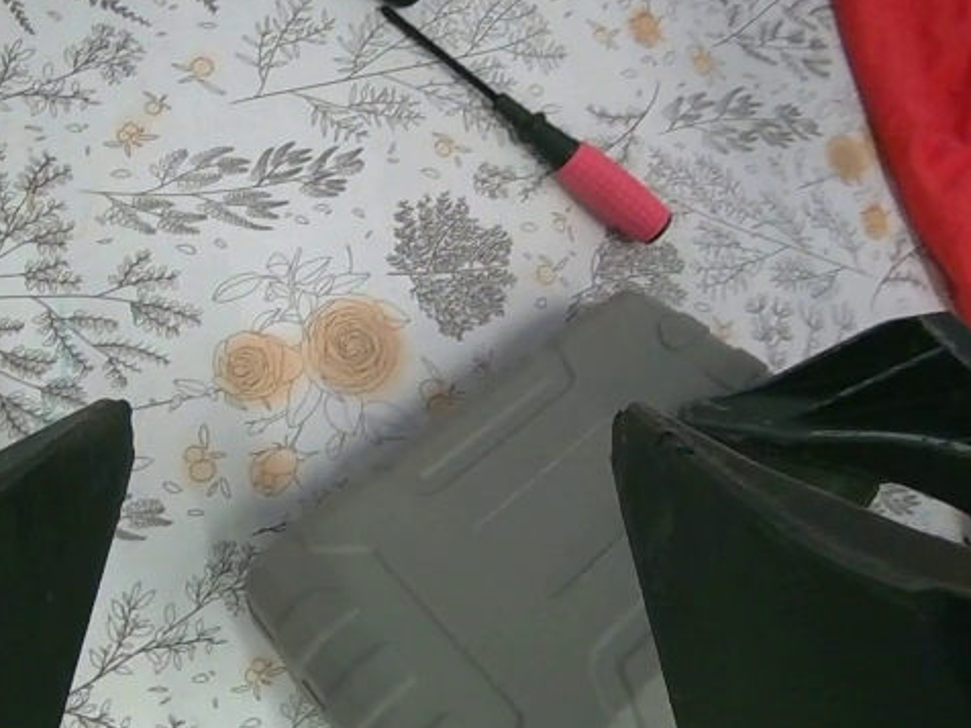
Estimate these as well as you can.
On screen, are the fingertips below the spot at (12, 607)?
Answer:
No.
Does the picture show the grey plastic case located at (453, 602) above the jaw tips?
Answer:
No.
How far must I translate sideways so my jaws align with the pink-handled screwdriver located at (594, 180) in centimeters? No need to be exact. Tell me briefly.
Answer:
It's 10 centimetres to the right.
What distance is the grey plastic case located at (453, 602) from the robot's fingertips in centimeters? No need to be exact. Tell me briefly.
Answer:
Around 12 centimetres, I'd say.
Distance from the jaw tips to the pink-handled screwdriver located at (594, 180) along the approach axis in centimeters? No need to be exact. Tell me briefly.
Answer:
About 19 centimetres along the axis.
